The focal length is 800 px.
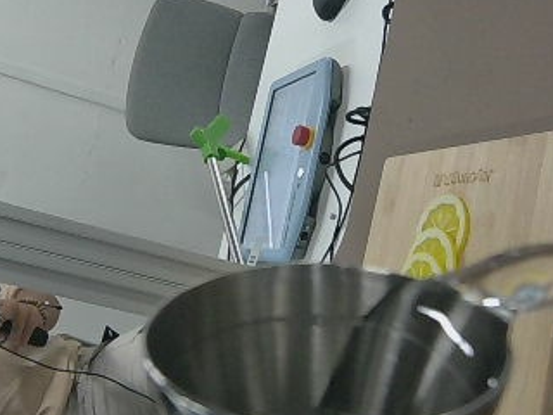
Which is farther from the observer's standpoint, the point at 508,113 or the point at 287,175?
the point at 287,175

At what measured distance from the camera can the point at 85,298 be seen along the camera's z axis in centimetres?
65.2

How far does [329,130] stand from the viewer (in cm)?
109.5

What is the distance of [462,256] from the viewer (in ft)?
1.824

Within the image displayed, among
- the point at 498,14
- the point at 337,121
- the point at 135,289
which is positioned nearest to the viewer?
the point at 498,14

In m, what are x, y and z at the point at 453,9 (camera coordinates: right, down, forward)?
(0.152, -0.170, 0.687)

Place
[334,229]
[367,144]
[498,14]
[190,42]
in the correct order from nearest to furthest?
1. [498,14]
2. [367,144]
3. [334,229]
4. [190,42]

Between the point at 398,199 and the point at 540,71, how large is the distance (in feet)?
0.510

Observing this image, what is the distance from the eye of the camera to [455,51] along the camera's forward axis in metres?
0.667

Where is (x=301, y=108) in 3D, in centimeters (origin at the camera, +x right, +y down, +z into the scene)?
(3.7, -14.6, 117.2)

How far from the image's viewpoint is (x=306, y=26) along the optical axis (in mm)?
1331

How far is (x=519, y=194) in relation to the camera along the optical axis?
51.7 centimetres

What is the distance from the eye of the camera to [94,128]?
2619 mm

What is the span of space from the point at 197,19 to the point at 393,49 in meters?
1.471

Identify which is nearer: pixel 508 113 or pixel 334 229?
pixel 508 113

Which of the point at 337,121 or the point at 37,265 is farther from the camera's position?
the point at 337,121

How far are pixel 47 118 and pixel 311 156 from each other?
1.686 meters

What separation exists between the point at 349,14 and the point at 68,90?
1.629 metres

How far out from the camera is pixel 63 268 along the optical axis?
64.3 cm

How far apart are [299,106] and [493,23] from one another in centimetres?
57.2

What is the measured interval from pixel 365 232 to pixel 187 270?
16.5 cm

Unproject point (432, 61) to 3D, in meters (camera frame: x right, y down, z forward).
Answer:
(0.136, -0.127, 0.699)

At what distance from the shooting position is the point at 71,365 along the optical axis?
67.98 inches
